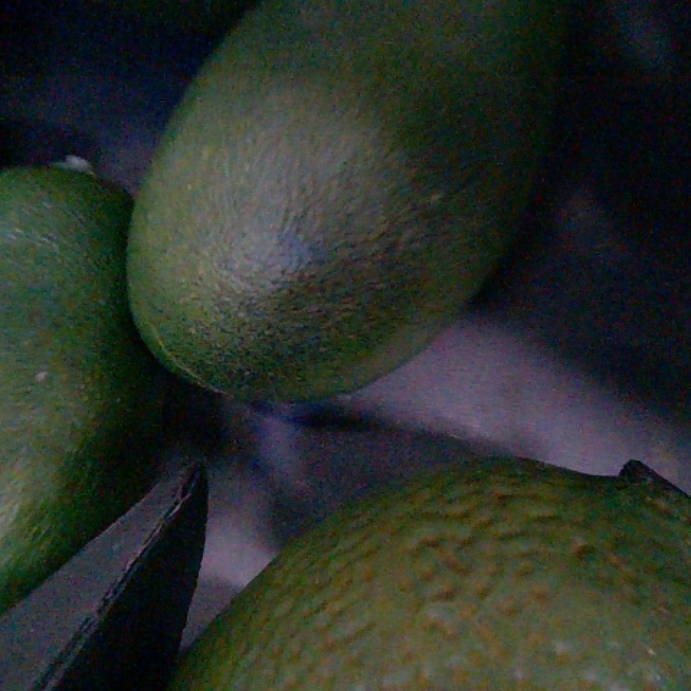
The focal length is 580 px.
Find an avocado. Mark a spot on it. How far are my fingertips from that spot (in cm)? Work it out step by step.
Where the fingertips would meet: at (409, 481), depth ≈ 10.0 cm
Avocado: at (333, 193), depth ≈ 7.6 cm
Ahead = object depth - fingertip depth = 7.6 - 10.0 = -2.4 cm
Right of the fingertips ≈ -1.2 cm
Down from the fingertips ≈ -4.4 cm
Total distance = sqrt(ahead^2 + right^2 + down^2) = sqrt((-2.4)^2 + (-1.2)^2 + (-4.4)^2) = 5.2 cm
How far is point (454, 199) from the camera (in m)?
0.080
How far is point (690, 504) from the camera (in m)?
0.076
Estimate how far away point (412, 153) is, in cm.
7.7
